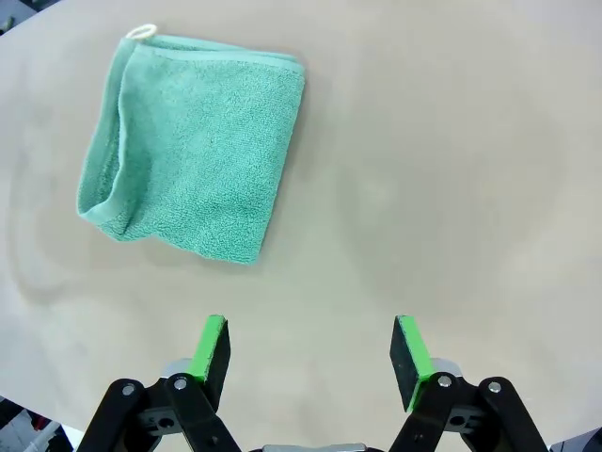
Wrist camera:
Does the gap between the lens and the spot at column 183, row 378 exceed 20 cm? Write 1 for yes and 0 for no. 0
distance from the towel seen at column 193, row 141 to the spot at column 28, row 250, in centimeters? 28.4
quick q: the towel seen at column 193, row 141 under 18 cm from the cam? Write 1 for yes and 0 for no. 0
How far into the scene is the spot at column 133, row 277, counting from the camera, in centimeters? 32.0
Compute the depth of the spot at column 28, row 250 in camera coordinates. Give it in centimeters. 33.4
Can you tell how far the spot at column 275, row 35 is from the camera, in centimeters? 25.9
